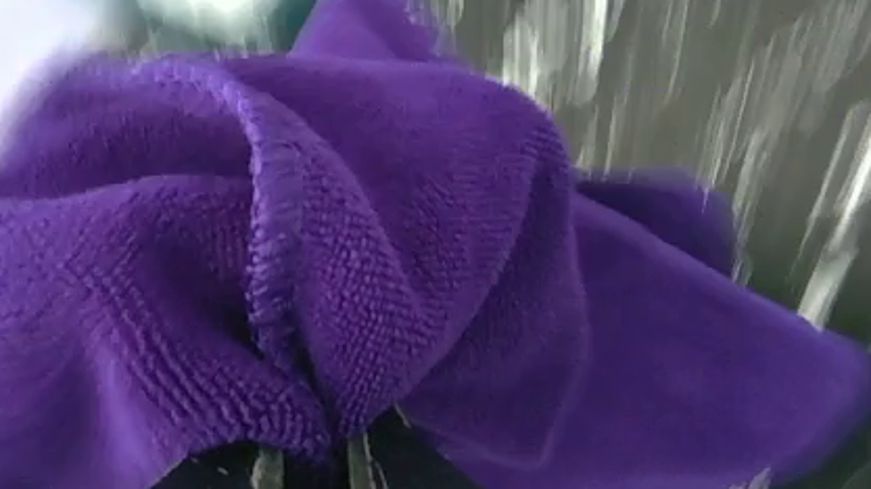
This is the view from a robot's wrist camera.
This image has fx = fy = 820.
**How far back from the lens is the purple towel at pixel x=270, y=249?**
around 11.2 cm

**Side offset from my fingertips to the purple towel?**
0.6 cm left

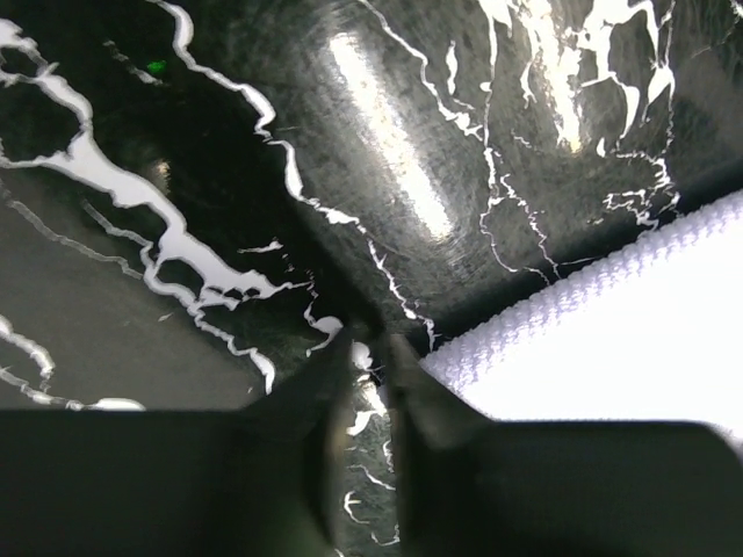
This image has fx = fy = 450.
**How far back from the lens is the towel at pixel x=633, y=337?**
around 17.8 cm

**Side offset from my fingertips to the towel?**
10.5 cm right

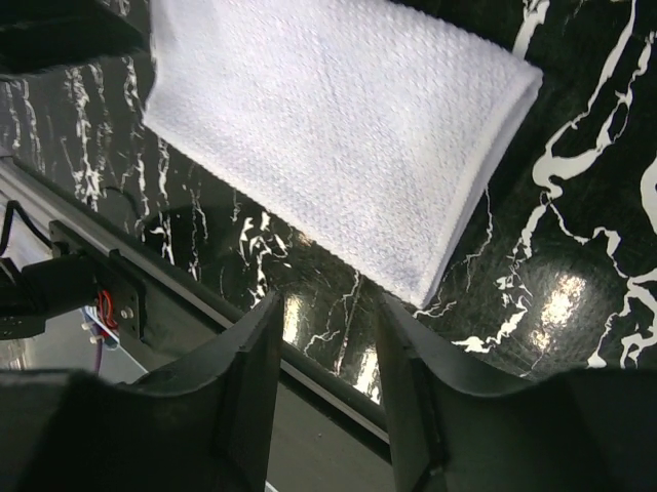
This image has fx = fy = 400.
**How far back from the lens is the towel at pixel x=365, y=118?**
around 20.7 cm

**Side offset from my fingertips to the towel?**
1.9 cm right

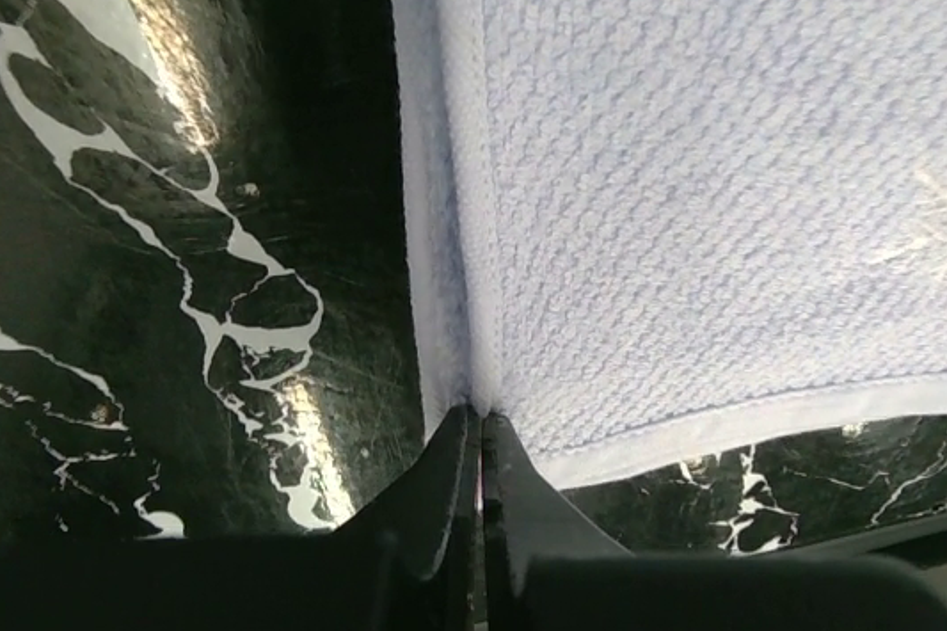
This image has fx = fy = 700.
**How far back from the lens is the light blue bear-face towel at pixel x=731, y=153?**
around 13.2 cm

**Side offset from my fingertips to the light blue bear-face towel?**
4.8 cm right

